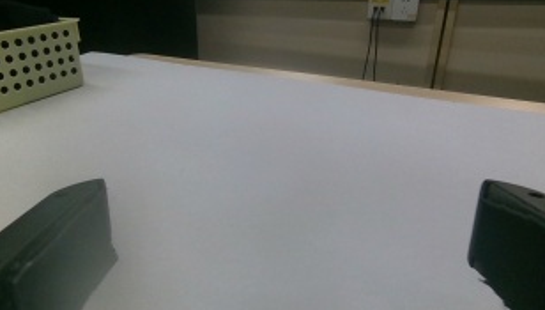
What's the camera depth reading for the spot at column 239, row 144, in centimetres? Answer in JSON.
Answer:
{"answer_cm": 33.7}
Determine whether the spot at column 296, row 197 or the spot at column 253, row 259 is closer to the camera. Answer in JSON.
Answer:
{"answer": "spot at column 253, row 259"}
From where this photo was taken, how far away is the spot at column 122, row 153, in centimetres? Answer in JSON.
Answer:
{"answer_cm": 32.4}
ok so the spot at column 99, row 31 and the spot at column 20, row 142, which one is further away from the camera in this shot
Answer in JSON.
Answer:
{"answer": "spot at column 99, row 31"}
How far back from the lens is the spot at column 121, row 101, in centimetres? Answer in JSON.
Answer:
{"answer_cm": 44.0}
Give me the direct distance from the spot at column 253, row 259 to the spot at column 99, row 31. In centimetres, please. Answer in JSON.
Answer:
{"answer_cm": 109.6}
